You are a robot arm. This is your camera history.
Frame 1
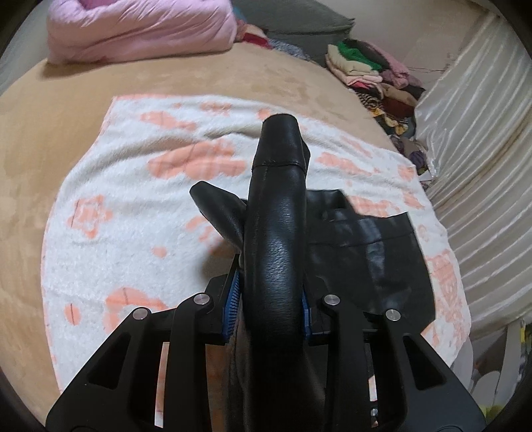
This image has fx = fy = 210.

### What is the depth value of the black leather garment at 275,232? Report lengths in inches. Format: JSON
{"result_in": 3.6}

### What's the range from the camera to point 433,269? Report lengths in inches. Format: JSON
{"result_in": 15.7}

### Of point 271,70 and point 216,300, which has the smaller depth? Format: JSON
{"result": "point 216,300"}

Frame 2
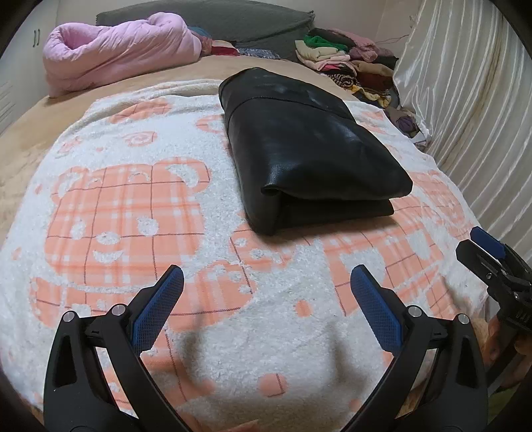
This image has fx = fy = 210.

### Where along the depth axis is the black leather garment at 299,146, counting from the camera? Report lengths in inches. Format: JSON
{"result_in": 7.1}

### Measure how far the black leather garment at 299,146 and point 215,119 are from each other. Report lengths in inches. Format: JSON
{"result_in": 9.8}

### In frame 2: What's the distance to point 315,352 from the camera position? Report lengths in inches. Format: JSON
{"result_in": 5.2}

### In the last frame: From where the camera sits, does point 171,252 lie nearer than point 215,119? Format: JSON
{"result": true}

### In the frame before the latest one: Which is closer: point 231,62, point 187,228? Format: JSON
{"result": "point 187,228"}

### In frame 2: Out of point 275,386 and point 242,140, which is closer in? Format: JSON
{"result": "point 275,386"}

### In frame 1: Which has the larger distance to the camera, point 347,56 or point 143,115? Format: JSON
{"result": "point 347,56"}

